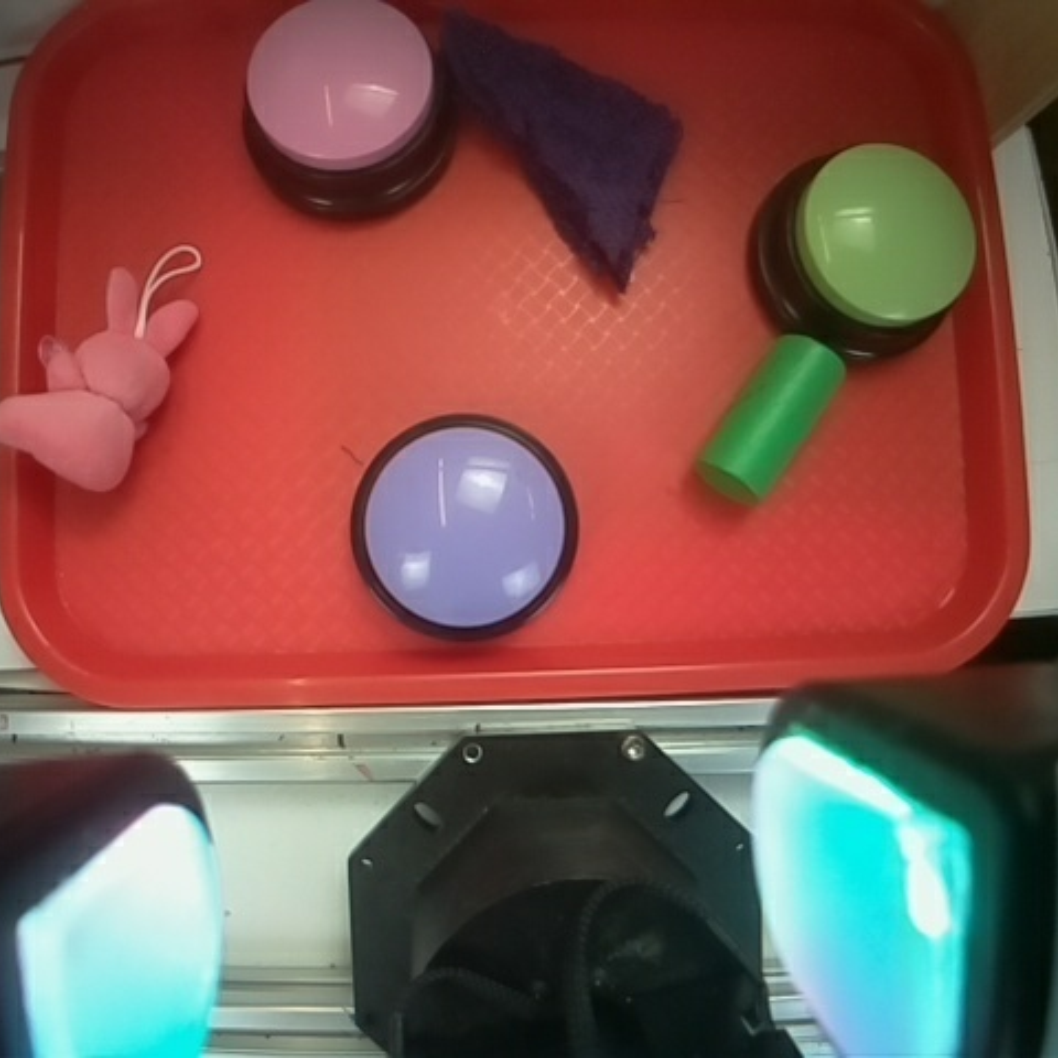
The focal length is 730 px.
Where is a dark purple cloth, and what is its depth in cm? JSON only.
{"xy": [574, 131], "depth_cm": 31.5}
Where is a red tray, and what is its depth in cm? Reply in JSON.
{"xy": [265, 640], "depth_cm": 31.9}
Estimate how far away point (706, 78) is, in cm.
33.0
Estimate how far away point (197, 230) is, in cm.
32.9
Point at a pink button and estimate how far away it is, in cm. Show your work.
Position in the image: (344, 100)
Edge pixels: (247, 85), (433, 85)
Size in pixels = 433 − 247 = 186 px
Real size ≈ 8.0 cm
Distance from the camera = focal length × real size ÷ size in pixels = 730 × 8.0 ÷ 186 = 31.4 cm
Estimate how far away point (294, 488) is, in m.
0.322
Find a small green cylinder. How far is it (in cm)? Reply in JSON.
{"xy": [774, 417], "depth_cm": 29.5}
